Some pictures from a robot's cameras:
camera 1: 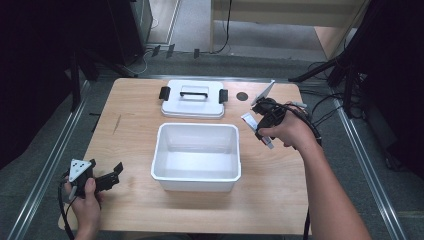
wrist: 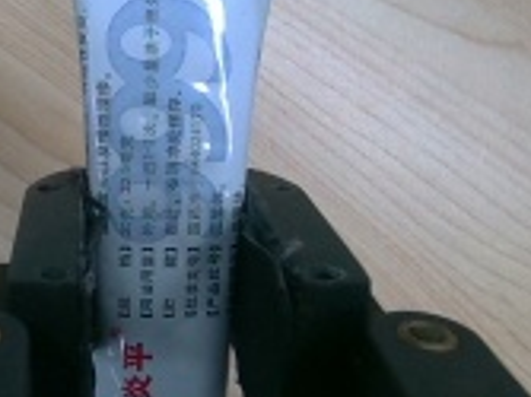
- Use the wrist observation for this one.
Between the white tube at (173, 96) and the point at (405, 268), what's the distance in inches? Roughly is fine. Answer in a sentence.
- The actual distance between the white tube at (173, 96) and the point at (405, 268) is close to 7 inches.
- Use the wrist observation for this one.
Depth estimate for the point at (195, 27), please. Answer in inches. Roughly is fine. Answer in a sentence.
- The point at (195, 27) appears at a camera distance of 3 inches.
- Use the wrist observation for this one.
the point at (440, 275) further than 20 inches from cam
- No.
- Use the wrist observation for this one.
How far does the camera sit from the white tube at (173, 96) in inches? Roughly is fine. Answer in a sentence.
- By my estimate, the white tube at (173, 96) is 3 inches from the camera.
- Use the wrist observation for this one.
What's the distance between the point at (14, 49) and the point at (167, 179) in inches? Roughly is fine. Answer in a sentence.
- In the real scene, the point at (14, 49) and the point at (167, 179) are separated by 5 inches, point to point.
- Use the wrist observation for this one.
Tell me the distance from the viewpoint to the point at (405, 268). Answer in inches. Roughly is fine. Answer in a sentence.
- The point at (405, 268) appears at a camera distance of 9 inches.
